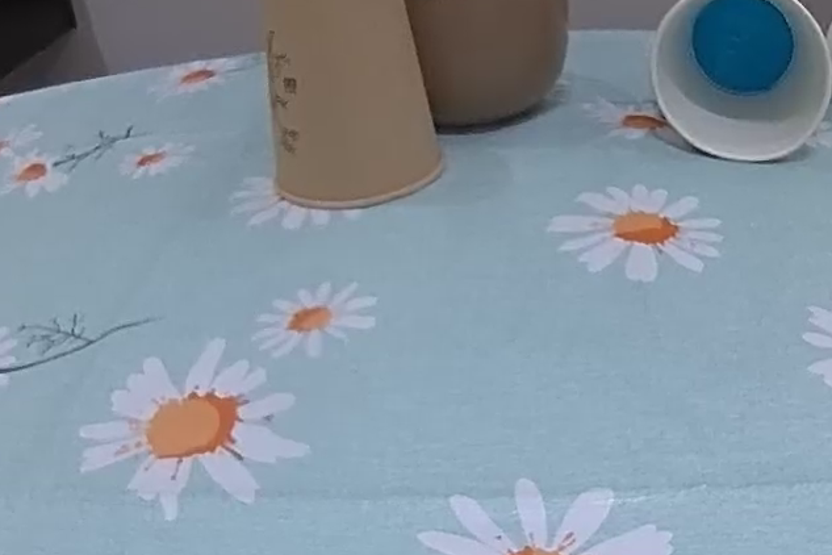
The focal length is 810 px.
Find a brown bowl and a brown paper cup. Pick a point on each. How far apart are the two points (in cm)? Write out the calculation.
Brown bowl: at (486, 7), depth ≈ 29.9 cm
Brown paper cup: at (355, 138), depth ≈ 28.6 cm
Offset across the image ≈ 7.7 cm
Depth offset = 29.9 − 28.6 = 1.3 cm
Total distance = √(offset across the image² + depth offset²) = √(7.7² + 1.3²) = 7.8 cm
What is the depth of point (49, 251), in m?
0.298
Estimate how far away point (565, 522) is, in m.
0.175
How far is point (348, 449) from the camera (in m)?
0.198
